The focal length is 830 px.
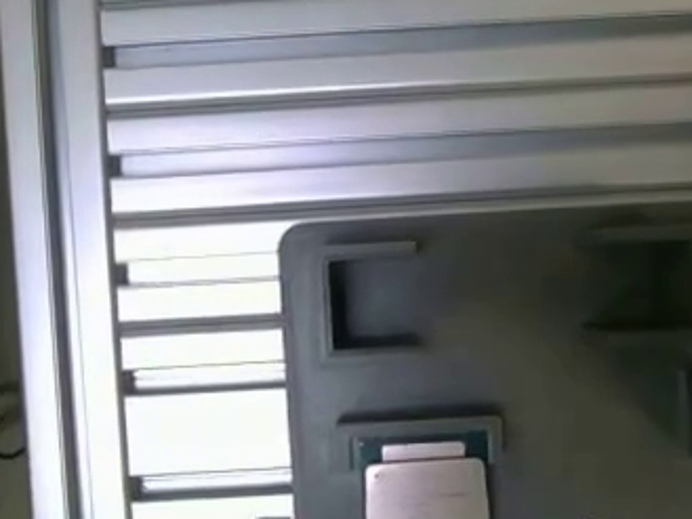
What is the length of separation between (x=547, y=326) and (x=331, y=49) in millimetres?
127

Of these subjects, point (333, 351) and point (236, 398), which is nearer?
point (333, 351)

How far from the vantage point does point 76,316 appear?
1.005ft

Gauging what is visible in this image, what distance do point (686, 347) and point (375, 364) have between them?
0.111 meters

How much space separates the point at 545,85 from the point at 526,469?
0.457ft

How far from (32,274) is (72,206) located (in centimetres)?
2.8

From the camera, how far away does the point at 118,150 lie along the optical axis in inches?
11.98

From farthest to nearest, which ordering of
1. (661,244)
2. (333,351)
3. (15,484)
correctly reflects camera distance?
(15,484) > (661,244) > (333,351)

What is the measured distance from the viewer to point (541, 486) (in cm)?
29.2

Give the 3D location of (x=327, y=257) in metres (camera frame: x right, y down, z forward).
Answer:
(-0.006, -0.001, 0.258)

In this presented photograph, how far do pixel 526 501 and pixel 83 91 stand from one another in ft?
0.715

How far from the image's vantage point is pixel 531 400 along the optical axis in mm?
293

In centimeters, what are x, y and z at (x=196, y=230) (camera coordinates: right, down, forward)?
(-5.4, -1.0, 30.2)

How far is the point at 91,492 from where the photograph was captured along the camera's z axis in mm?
305

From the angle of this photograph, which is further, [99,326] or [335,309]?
[99,326]

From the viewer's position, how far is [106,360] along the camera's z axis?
303 mm

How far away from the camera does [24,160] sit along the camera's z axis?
30.3cm

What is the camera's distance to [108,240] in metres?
0.305

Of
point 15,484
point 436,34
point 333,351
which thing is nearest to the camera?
point 333,351

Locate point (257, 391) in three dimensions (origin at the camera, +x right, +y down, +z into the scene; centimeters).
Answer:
(-3.2, 4.8, 30.1)

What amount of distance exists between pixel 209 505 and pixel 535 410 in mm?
123

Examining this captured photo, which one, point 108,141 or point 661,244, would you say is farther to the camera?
point 108,141

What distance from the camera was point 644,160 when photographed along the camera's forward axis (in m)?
0.298
